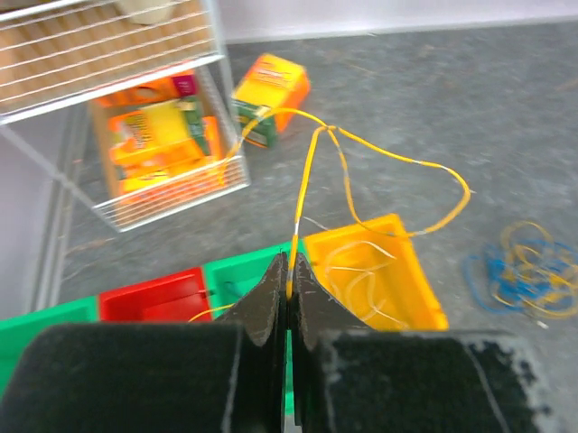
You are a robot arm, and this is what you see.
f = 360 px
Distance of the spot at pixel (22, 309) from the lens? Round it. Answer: approximately 0.48 metres
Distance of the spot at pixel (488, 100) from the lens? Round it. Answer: approximately 0.60 metres
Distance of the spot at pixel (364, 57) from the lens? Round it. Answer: approximately 0.65 metres
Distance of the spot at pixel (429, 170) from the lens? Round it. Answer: approximately 0.55 metres
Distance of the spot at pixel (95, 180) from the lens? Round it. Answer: approximately 0.54 metres
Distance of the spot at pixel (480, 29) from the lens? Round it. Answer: approximately 0.68 metres
